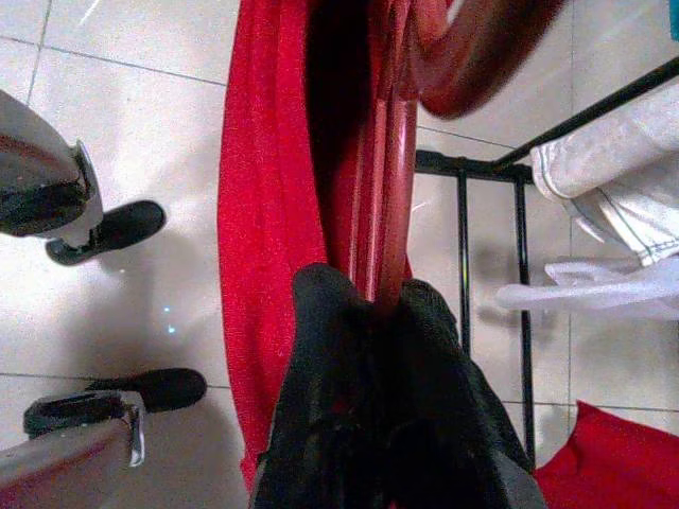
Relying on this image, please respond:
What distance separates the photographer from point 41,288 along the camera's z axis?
2.155 feet

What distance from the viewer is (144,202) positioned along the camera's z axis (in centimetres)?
69.4

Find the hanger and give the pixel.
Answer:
[384, 191]

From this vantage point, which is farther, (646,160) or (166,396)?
(166,396)

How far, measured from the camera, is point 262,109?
5.62 inches

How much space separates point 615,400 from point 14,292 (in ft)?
3.73

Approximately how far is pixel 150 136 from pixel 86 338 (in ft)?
1.14

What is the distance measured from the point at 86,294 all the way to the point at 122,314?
0.06m

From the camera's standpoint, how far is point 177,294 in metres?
0.70

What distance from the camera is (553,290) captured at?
59.4 cm

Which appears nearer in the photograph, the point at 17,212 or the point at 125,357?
the point at 17,212

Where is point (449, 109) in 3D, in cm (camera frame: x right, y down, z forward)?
(1.6, -2.1, 6.4)

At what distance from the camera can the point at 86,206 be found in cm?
43.7

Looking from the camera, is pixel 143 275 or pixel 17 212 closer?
pixel 17 212

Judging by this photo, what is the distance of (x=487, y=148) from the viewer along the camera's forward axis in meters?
0.89

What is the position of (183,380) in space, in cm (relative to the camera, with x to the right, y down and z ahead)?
(-24.3, 20.1, 65.6)

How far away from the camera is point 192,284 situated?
2.312 ft

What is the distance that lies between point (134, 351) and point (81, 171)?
0.35 meters
